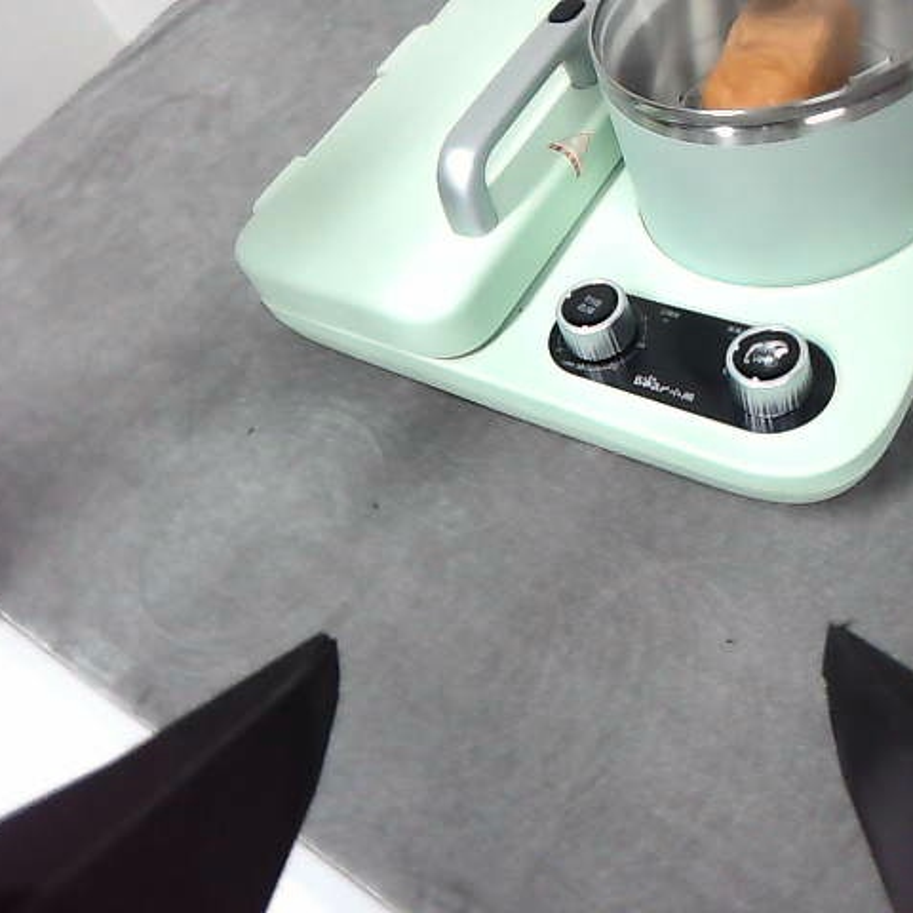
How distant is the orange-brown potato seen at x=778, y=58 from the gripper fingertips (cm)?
The orange-brown potato seen at x=778, y=58 sits 30.0 cm from the gripper's fingertips.
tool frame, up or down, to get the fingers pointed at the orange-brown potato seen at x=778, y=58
For pointing at the orange-brown potato seen at x=778, y=58, the required vertical shift in the tool frame is up.
